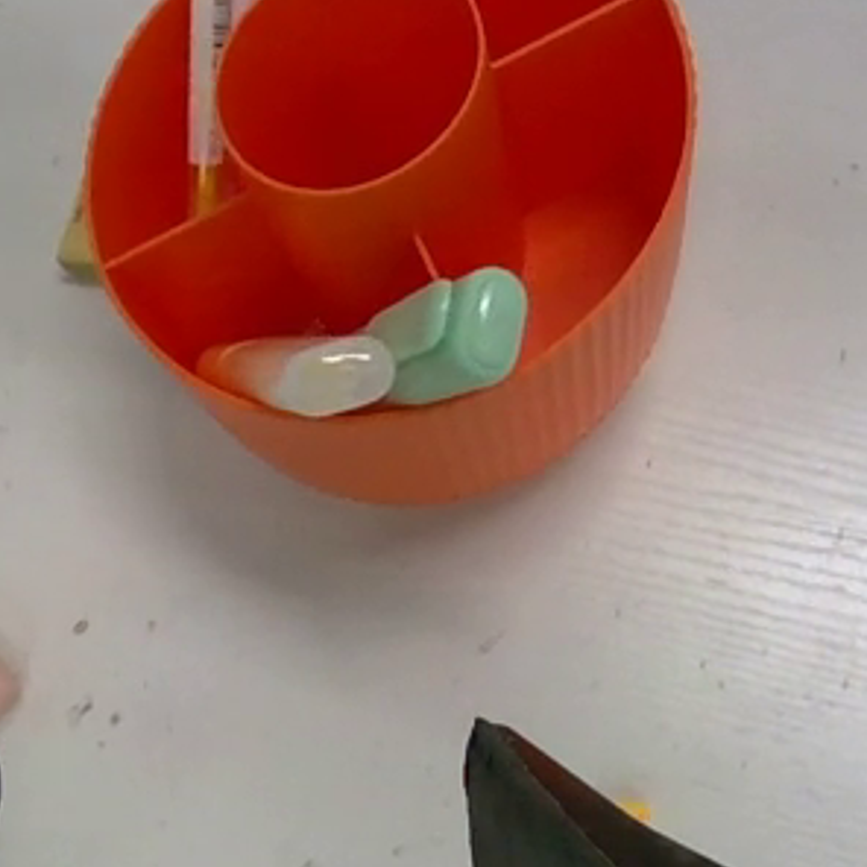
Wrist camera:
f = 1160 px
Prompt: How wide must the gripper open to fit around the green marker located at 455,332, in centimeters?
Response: Probably around 2.7 centimeters.

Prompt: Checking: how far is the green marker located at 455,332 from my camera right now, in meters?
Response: 0.234 meters from the camera.

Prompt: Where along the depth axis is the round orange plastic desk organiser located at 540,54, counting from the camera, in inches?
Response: Depth: 10.8 inches.

